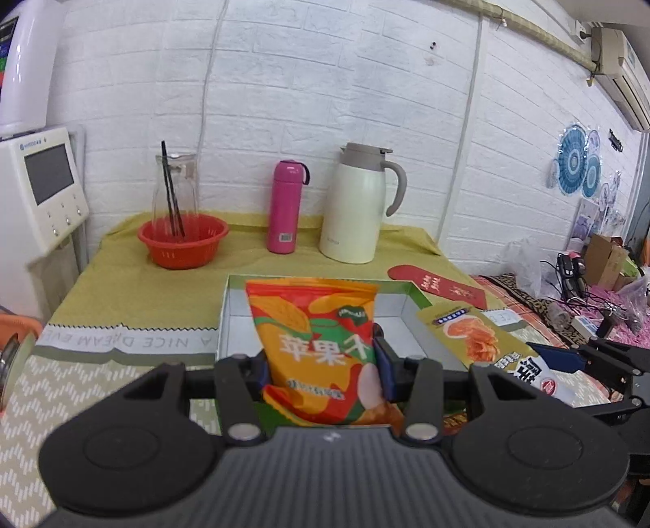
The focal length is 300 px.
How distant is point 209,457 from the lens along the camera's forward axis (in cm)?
4.9

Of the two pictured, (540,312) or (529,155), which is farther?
(529,155)

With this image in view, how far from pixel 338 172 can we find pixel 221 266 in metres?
0.310

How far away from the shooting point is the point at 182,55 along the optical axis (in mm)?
456

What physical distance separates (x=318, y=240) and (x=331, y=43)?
47.7 cm

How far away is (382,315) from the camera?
47.8cm

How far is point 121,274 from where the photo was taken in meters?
0.450

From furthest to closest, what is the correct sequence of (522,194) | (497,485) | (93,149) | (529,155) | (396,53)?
(522,194)
(529,155)
(396,53)
(93,149)
(497,485)

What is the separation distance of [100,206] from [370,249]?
64.9 centimetres

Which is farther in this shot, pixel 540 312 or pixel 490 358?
pixel 540 312

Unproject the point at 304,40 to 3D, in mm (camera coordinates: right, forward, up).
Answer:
(-68, 521, 503)

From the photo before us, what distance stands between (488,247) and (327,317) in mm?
989

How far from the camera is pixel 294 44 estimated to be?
520 millimetres

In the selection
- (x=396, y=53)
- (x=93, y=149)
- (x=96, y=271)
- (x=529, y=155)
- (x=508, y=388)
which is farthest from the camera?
(x=529, y=155)

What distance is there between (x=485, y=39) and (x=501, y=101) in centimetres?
20.7

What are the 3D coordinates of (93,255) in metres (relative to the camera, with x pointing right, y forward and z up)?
(-0.598, 0.574, 0.037)

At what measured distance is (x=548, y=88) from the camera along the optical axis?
0.737 meters

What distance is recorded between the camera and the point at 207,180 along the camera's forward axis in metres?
0.606

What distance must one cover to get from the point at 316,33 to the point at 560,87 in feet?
3.112

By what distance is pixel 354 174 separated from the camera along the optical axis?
0.603 metres

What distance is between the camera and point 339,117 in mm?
631

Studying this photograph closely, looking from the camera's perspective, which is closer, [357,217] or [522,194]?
[357,217]

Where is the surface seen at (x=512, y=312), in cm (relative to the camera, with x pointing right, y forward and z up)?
(38.0, 56.5, -9.0)
